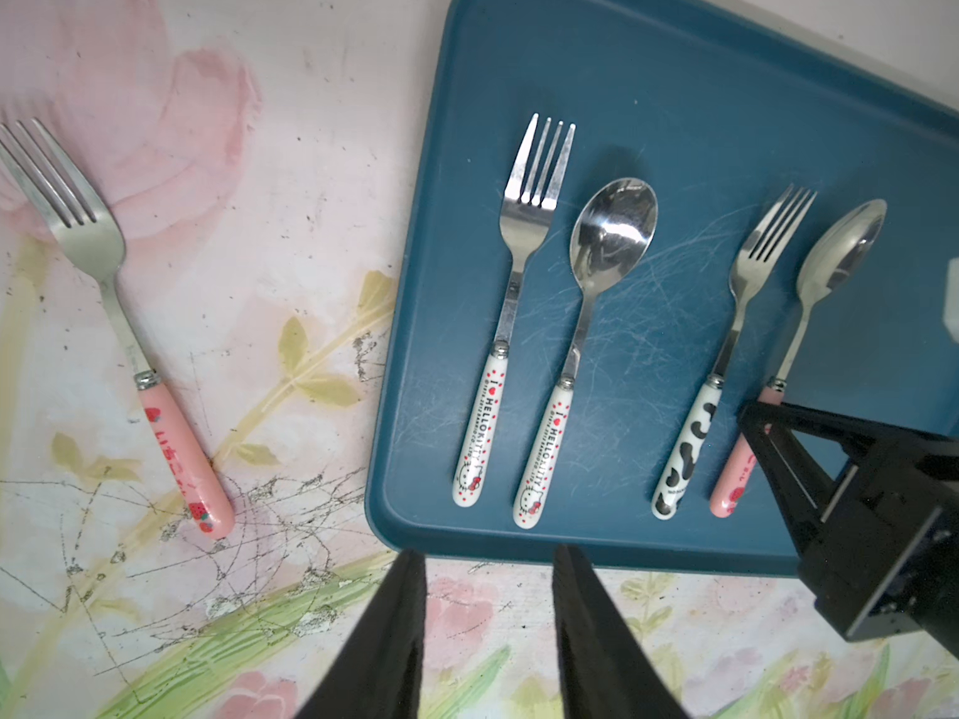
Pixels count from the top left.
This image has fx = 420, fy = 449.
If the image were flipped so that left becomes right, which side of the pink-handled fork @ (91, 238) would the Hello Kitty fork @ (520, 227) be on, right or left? left
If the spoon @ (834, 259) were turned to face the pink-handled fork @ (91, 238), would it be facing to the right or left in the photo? left
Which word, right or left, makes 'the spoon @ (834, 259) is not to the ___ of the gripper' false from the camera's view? right
